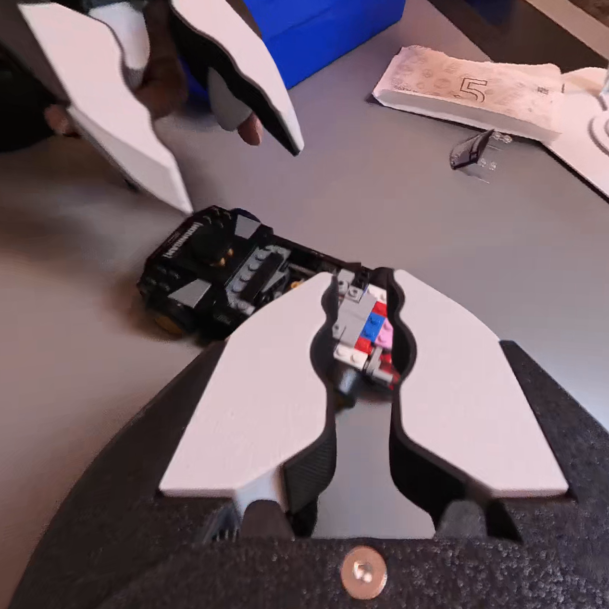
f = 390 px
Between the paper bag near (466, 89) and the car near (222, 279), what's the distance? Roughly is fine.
31cm

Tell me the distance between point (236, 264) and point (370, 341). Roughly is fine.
8cm

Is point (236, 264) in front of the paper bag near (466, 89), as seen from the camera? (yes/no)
yes

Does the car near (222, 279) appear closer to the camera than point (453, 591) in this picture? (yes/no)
no

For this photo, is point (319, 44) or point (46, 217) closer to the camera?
point (46, 217)

